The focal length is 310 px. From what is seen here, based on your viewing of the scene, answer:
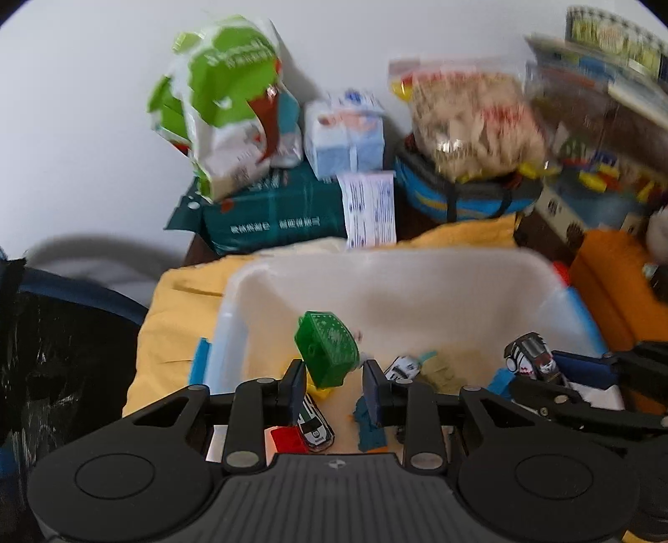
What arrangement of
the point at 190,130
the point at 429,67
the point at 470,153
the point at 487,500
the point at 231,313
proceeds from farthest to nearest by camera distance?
the point at 429,67, the point at 470,153, the point at 190,130, the point at 231,313, the point at 487,500

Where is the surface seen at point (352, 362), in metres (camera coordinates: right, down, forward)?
(0.009, 0.032, 0.149)

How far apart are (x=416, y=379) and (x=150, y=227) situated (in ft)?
2.17

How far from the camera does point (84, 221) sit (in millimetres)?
578

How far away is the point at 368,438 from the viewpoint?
259 millimetres

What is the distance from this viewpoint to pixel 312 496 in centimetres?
4.8

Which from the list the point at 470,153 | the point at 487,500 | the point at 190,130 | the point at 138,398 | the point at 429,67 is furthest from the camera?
the point at 429,67

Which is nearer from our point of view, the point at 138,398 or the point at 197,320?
the point at 138,398

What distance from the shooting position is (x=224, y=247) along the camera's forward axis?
0.46m

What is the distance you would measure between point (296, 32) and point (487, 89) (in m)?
0.33

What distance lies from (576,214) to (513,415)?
0.57 meters

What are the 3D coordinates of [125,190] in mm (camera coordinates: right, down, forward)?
(-460, -235, 550)

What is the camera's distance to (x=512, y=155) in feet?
1.23

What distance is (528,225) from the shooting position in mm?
516

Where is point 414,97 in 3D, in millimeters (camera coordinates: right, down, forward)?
(133, -325, 422)

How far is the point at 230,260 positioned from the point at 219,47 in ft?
1.03

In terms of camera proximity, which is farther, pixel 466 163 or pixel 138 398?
pixel 466 163

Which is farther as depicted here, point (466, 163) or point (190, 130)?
point (466, 163)

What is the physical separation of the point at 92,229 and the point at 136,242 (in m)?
0.13

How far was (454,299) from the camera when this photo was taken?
0.27 metres

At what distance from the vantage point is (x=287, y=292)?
25.0 cm

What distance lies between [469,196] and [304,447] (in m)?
0.38

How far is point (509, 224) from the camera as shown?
416 millimetres
